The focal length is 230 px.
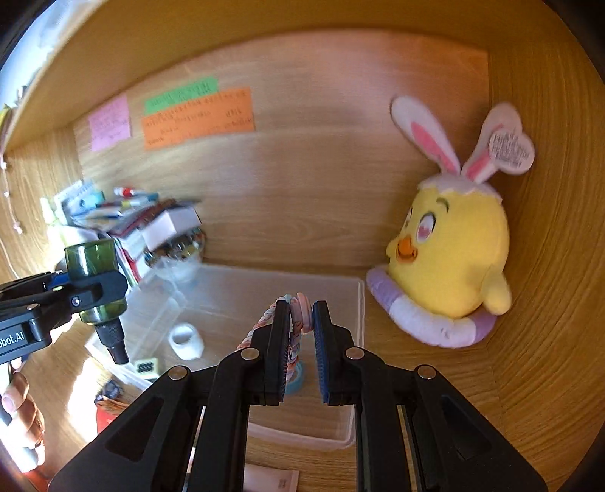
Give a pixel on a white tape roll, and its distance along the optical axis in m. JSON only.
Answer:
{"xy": [185, 340], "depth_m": 0.232}

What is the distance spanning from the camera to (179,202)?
1.117 feet

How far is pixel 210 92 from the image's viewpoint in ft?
0.824

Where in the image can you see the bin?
(357,340)

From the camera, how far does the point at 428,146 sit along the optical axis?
0.216m

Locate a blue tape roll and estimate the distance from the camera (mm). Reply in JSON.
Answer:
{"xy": [297, 380], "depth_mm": 197}

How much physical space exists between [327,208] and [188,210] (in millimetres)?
219

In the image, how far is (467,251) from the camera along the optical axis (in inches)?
6.25

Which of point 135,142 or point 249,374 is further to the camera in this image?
point 135,142

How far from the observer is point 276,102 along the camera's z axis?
0.828 ft

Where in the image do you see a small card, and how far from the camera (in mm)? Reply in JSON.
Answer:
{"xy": [145, 367], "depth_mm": 198}

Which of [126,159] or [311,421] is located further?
[126,159]

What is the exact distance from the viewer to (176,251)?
323 mm

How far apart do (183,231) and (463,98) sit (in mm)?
434

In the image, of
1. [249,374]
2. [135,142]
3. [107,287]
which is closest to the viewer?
[249,374]

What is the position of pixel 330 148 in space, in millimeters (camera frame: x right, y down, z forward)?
(41, -131, 275)

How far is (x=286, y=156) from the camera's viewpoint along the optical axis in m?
0.292

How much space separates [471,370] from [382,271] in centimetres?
16.6

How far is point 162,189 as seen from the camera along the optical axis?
0.352 meters

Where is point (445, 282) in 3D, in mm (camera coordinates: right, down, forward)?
(128, 27, 173)

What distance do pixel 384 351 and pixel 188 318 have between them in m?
0.255
